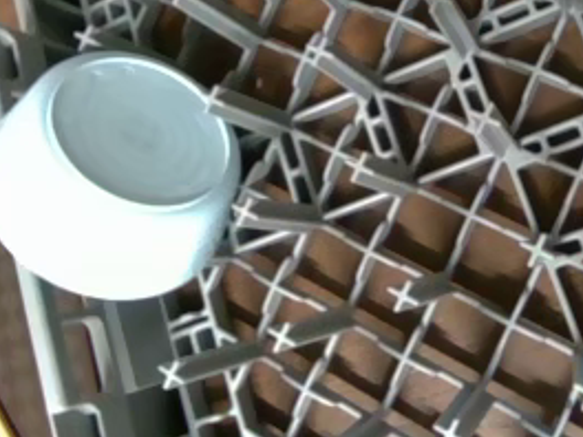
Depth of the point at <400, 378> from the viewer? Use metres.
0.353 m

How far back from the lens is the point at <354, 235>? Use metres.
0.371 m

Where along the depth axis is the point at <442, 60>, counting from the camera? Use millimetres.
350 mm

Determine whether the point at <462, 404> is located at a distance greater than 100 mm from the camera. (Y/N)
Y

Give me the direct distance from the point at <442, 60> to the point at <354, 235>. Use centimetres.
10.0 cm

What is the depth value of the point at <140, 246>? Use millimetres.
309 mm

